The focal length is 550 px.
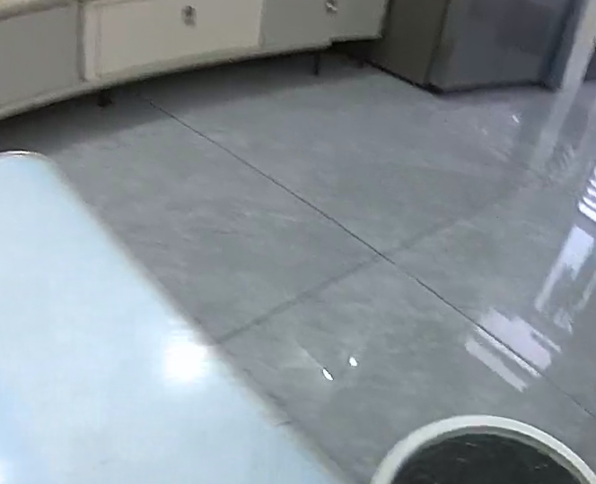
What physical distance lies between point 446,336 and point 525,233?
0.51m

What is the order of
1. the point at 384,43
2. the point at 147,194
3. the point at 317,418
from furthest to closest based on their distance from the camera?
the point at 384,43 → the point at 147,194 → the point at 317,418

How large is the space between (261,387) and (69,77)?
1.02 m

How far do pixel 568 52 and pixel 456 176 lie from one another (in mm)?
1500

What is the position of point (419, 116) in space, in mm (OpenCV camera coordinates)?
(407, -447, 1849)

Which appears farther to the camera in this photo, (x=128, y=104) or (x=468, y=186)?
(x=128, y=104)

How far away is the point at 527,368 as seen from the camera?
925 millimetres

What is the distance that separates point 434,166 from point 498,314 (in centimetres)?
61.7

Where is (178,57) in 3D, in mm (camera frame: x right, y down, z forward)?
(-358, -561, 1564)

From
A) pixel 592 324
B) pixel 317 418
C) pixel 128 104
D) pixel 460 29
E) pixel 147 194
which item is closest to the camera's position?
pixel 317 418

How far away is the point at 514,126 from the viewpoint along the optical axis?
1978 millimetres

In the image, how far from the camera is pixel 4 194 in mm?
338

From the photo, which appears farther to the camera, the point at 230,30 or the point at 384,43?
the point at 384,43

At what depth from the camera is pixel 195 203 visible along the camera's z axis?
120.8 centimetres

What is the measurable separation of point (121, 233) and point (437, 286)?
2.127 ft

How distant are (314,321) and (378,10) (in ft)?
4.96

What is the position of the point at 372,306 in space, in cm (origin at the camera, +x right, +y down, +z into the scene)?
(13.7, 11.8, 100.0)

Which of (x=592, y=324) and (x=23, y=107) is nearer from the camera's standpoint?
(x=592, y=324)

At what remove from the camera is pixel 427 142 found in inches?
66.12

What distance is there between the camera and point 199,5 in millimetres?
1508

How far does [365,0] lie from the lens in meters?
1.93

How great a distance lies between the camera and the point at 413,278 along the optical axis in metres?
1.09

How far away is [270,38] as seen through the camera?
69.24 inches
